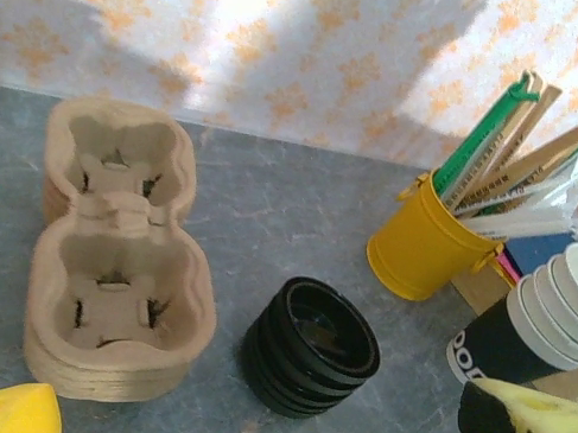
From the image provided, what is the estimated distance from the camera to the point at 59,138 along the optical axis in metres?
0.313

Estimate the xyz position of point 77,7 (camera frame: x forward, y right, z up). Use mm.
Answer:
(436, -202, 200)

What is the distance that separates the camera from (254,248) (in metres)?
0.461

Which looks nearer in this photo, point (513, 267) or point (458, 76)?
point (513, 267)

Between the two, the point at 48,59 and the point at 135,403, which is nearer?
the point at 135,403

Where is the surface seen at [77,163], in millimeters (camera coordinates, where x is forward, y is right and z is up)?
(329, -154, 39)

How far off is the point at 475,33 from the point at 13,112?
0.522 metres

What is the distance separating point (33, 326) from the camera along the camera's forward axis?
0.750 feet

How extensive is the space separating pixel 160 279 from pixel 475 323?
1.033 ft

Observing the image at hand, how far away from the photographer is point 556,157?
446 millimetres

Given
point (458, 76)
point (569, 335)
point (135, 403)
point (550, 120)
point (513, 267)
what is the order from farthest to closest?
point (550, 120) > point (458, 76) > point (513, 267) > point (569, 335) > point (135, 403)

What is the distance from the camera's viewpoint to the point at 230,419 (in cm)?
34.4

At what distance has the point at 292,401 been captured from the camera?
330 mm

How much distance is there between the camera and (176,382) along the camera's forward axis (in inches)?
11.44

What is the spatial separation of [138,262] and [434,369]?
1.042 ft

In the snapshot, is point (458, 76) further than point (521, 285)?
Yes

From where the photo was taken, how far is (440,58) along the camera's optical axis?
59.8 centimetres

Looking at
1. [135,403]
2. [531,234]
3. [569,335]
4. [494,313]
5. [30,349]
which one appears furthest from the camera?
[494,313]

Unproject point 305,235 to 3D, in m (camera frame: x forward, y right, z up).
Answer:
(0.506, 0.017, -0.021)

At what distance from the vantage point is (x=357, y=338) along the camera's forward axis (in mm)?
368

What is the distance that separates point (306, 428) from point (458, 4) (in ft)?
1.559

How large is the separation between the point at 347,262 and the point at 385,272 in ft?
0.137

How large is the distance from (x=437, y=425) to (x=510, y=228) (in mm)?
190
